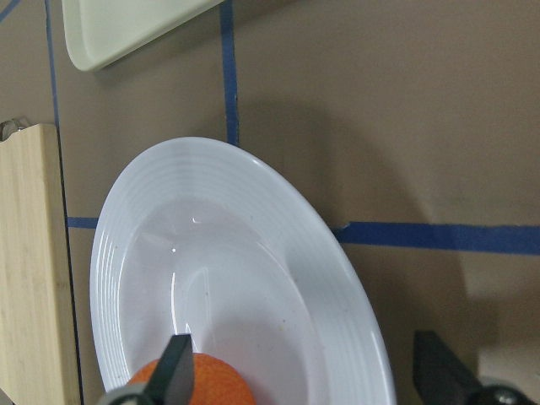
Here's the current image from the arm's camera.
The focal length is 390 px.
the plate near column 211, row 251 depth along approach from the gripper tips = 6.3 cm
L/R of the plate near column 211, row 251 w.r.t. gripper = left
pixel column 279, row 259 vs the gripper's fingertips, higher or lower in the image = higher
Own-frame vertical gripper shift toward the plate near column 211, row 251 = up
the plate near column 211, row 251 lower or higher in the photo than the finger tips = higher
